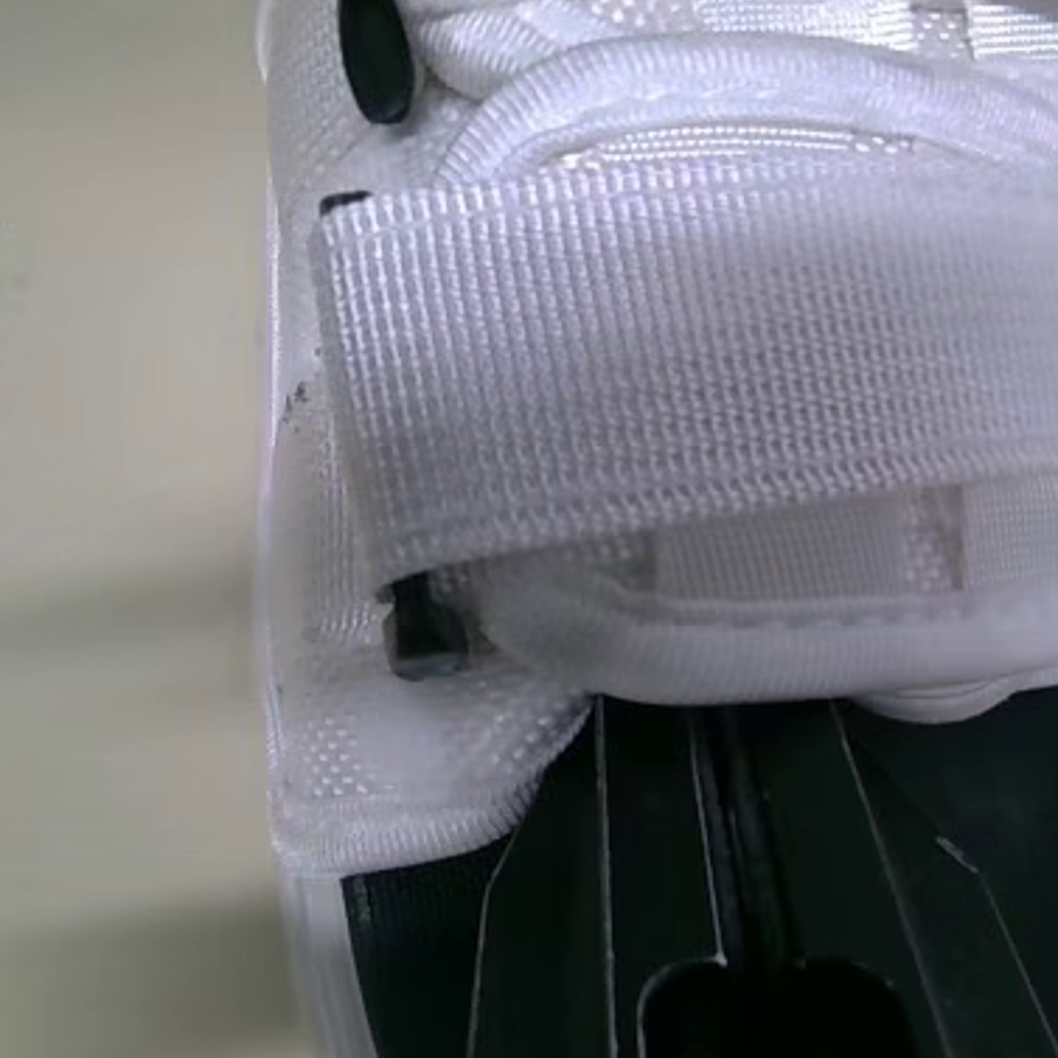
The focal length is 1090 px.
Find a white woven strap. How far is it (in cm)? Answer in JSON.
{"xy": [571, 357], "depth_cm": 6.3}
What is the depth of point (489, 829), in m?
0.08
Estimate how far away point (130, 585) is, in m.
0.10
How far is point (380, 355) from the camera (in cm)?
6.2
